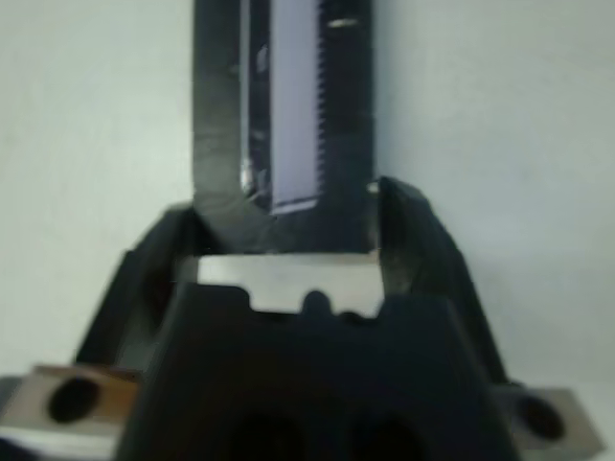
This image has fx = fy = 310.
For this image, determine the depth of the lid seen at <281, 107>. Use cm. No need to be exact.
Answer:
9 centimetres.
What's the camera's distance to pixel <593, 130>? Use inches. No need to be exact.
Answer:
4 inches.
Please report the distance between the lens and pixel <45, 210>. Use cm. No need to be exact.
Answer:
12 centimetres.
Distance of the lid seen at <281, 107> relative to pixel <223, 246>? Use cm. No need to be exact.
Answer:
4 centimetres.
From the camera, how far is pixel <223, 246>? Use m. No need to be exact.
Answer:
0.09 metres.
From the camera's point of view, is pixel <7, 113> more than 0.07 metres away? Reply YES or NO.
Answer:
YES.
